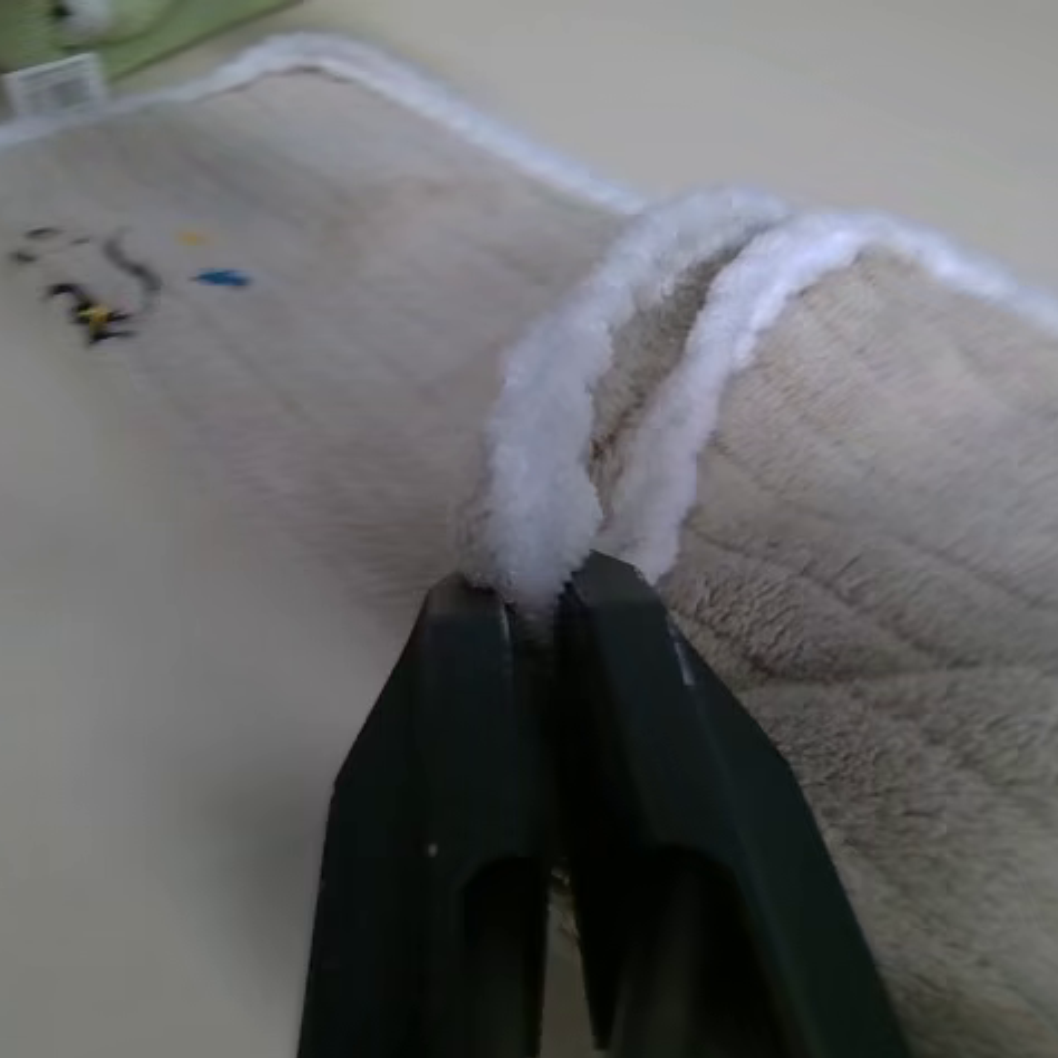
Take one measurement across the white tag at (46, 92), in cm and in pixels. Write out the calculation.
Physical span ≈ 2.6 cm
Endpoints: (12, 102), (102, 78)
Span in the image = √((102 − 12)² + (102 − 78)²) = 93 px
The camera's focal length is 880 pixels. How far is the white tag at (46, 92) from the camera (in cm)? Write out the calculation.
Distance = focal length × physical span / span in the image = 880 × 2.6 / 93 = 24.6 cm
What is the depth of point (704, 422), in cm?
10.8
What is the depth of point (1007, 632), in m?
0.093
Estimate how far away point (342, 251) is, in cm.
19.2
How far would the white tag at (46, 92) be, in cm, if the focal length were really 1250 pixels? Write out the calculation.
Distance = focal length × physical span / span in the image = 1250 × 2.6 / 93 = 34.9 cm
